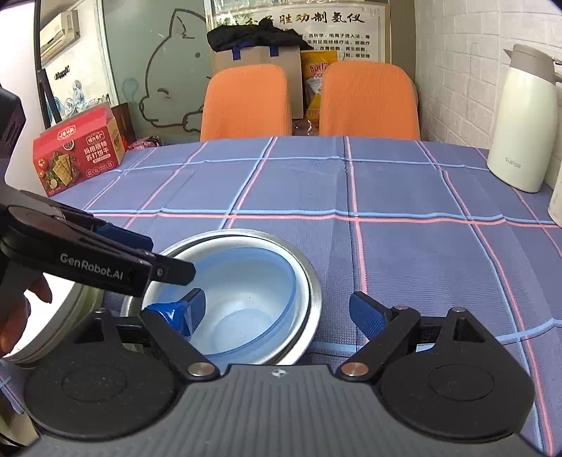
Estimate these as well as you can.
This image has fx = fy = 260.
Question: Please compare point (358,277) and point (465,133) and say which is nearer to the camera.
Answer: point (358,277)

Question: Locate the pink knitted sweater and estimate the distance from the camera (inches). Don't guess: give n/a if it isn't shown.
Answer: n/a

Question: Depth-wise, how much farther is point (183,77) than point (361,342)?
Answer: 44.8 inches

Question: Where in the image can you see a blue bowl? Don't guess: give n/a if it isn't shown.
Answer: (245,302)

